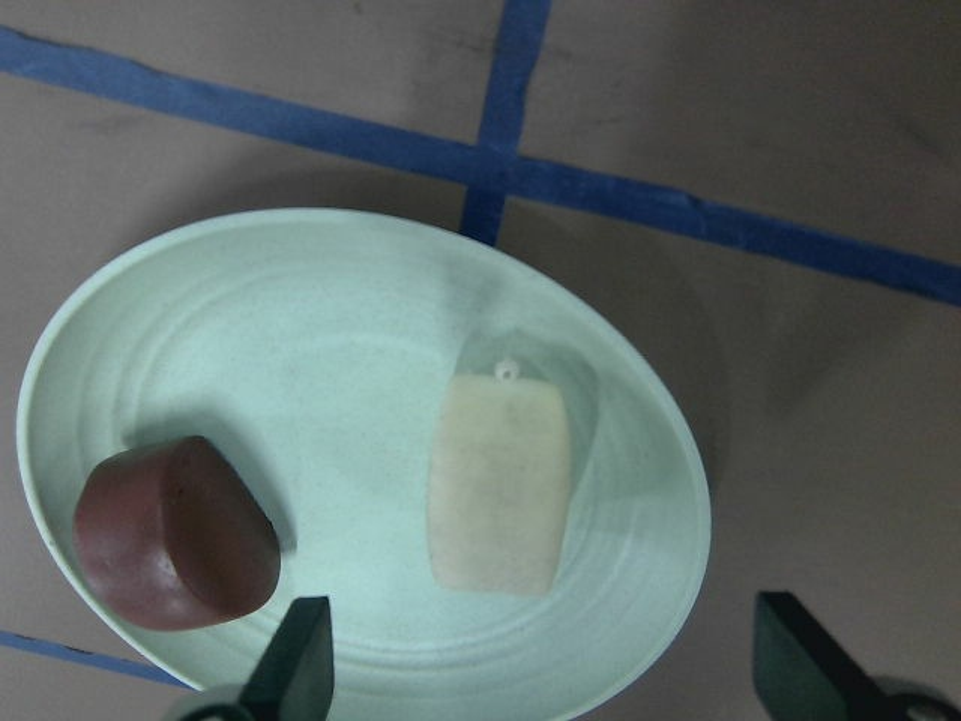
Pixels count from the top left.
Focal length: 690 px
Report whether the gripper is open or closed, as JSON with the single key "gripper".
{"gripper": "open"}
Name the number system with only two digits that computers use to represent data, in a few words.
The binary system
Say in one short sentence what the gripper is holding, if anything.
The gripper isn't holding anything.
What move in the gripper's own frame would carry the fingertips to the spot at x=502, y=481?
Left by 0.8 centimeters, up by 2.7 centimeters and forward by 1.4 centimeters.
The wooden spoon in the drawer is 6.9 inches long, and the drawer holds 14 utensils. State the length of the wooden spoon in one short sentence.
The wooden spoon is 6.9 inches long.
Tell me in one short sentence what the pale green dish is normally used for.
It is normally used for serving or holding food.
